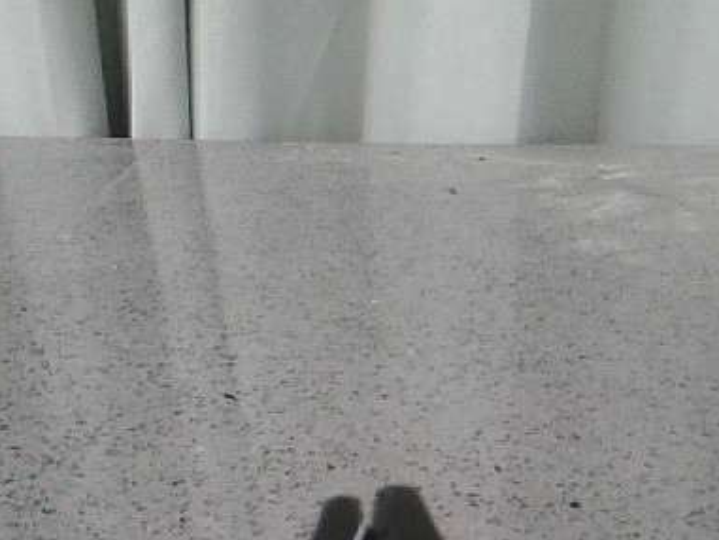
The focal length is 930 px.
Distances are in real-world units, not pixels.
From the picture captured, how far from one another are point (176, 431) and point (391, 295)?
136 millimetres

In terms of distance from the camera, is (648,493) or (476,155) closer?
(648,493)

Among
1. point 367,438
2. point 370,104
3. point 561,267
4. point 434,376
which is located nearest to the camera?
point 367,438

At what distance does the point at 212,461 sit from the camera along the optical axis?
288 millimetres

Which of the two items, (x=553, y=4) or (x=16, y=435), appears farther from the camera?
(x=553, y=4)

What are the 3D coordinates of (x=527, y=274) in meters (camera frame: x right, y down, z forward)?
(0.078, 0.002, 0.432)

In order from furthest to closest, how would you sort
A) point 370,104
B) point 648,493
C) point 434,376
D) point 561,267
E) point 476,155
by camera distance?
1. point 370,104
2. point 476,155
3. point 561,267
4. point 434,376
5. point 648,493

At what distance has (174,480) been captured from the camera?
27.9 cm

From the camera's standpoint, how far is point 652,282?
1.390ft

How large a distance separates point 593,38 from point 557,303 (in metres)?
0.316

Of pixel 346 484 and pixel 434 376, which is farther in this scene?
pixel 434 376

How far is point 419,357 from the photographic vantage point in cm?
35.4

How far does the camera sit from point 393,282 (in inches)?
16.75

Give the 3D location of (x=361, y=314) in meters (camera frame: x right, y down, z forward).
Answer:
(0.001, 0.019, 0.392)

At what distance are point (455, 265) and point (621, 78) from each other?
0.291 m

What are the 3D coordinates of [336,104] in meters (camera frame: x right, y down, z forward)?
(-0.016, -0.120, 0.685)

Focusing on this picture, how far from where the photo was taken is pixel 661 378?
33.7 cm

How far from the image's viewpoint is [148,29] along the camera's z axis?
0.643m

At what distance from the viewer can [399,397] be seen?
32.5 centimetres

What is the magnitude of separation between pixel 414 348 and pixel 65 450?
0.444 feet

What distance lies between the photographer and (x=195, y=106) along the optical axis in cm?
66.9

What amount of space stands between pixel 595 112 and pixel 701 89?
0.072 m
